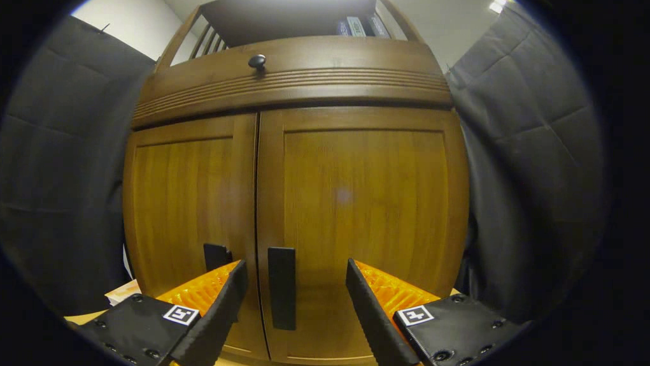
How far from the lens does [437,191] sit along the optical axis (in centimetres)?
22.9

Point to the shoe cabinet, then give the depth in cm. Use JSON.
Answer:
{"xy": [297, 197], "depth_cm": 23.3}

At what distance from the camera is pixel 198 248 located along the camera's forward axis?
0.231m

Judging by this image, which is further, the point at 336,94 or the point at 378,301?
the point at 336,94

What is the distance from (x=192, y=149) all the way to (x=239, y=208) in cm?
11.8

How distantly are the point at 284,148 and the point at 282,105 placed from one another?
0.220 ft

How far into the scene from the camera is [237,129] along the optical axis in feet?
0.781

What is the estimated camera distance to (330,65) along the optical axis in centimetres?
24.2

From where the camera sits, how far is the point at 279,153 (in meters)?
0.236

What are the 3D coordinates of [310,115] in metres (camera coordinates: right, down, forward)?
(-0.016, -0.093, 0.238)

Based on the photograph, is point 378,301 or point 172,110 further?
point 172,110

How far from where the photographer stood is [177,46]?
1.027 feet

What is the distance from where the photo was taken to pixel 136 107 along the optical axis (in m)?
0.239

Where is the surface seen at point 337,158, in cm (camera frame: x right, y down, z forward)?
(1.4, -3.2, 23.4)

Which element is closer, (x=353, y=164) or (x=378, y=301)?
(x=378, y=301)

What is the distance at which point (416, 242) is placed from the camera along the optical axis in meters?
0.227

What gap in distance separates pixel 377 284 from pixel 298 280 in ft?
0.480

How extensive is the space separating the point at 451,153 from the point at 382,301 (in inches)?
8.71
